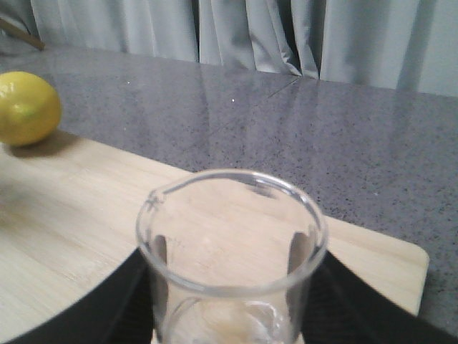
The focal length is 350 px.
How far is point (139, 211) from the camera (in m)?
0.23
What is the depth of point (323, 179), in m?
0.29
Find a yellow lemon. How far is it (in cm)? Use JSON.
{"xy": [31, 110], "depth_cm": 28.3}
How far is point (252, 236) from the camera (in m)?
0.12
